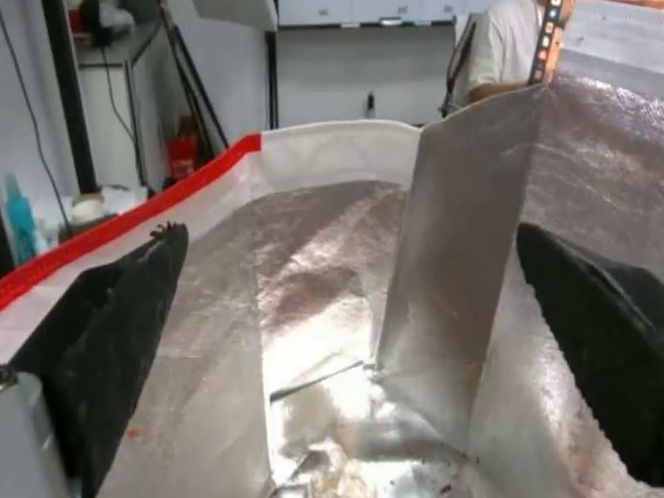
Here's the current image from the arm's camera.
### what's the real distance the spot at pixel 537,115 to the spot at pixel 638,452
Around 21 centimeters.

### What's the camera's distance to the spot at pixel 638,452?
Around 8 centimeters.

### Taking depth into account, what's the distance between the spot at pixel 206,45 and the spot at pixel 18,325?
Around 279 centimeters.

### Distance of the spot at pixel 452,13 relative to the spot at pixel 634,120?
Around 287 centimeters.

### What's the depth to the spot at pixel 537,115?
Around 26 centimeters.

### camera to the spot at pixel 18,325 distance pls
Around 14 centimeters.

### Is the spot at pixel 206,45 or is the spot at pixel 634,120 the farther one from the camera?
The spot at pixel 206,45.

